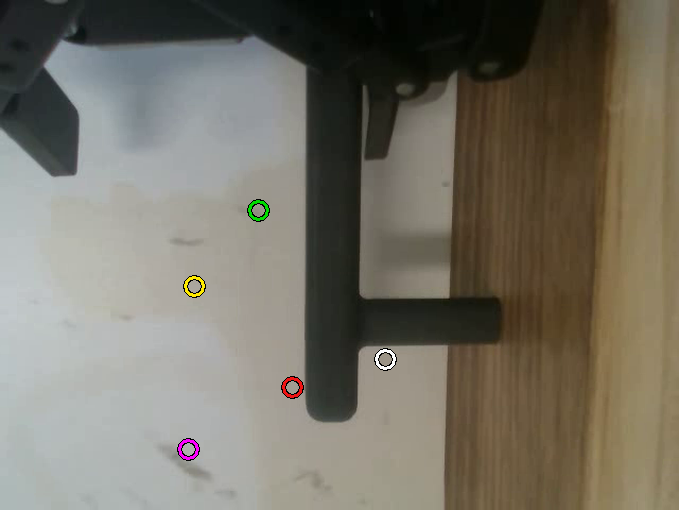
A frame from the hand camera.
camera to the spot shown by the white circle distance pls around 250 mm
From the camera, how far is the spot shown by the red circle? around 248 mm
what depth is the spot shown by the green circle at around 239 mm
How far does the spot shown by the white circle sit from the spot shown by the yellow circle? around 78 mm
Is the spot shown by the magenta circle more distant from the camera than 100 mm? yes
